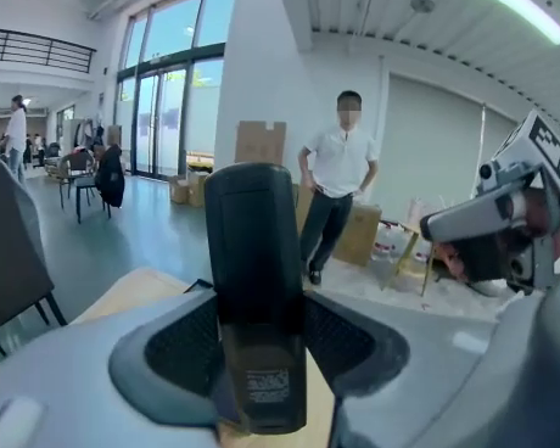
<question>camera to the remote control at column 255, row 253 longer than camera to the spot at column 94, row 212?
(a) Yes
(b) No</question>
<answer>(b)</answer>
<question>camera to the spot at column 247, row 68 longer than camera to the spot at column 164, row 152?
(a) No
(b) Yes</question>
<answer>(a)</answer>
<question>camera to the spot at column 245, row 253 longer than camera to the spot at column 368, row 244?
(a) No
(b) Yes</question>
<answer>(a)</answer>
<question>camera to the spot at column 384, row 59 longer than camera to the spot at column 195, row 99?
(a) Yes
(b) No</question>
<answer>(b)</answer>
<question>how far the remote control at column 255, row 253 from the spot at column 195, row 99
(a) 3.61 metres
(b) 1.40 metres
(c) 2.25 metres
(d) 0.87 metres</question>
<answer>(a)</answer>
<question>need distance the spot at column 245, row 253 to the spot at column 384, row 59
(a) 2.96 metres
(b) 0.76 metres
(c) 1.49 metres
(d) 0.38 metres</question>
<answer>(a)</answer>
